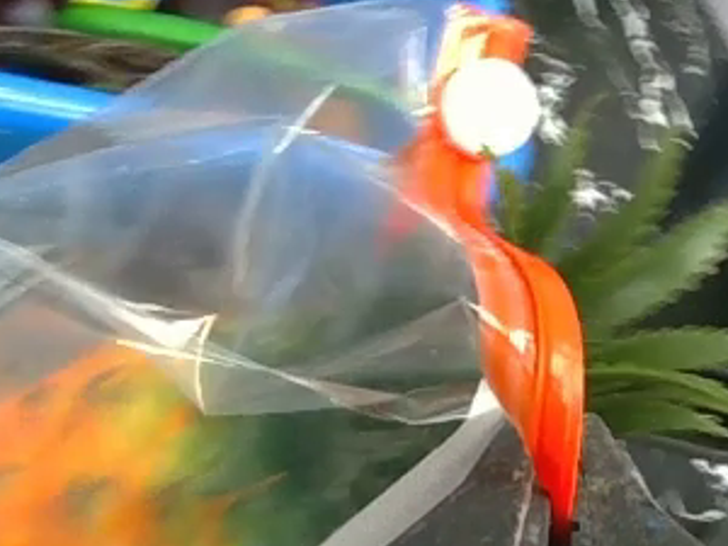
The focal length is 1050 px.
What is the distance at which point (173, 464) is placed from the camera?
0.553ft

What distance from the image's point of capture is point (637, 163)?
0.681 m

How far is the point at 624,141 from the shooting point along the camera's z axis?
0.684m

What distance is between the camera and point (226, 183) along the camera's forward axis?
0.167 meters

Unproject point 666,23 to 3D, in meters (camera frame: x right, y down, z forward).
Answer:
(0.226, -0.188, 0.762)

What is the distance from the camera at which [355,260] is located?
15.0 cm

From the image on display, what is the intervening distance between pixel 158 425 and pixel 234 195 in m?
0.037

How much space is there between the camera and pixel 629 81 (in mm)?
711

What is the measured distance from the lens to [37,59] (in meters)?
0.385

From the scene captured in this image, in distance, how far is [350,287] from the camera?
14.9 centimetres

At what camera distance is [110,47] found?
0.400 m

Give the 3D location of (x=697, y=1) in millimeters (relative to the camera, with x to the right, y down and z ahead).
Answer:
(262, -215, 796)

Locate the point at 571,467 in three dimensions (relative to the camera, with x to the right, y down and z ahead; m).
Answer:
(0.022, 0.021, 0.111)
